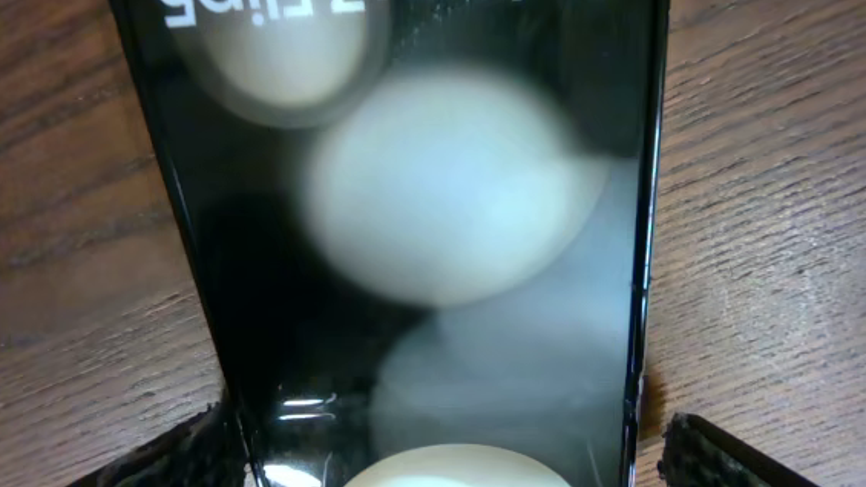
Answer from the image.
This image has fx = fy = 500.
In the eye-in-hand camera, how far vertically is the phone near (405, 127) from the gripper's approach line? (Unit: inches) No need to be exact.
Up by 2 inches
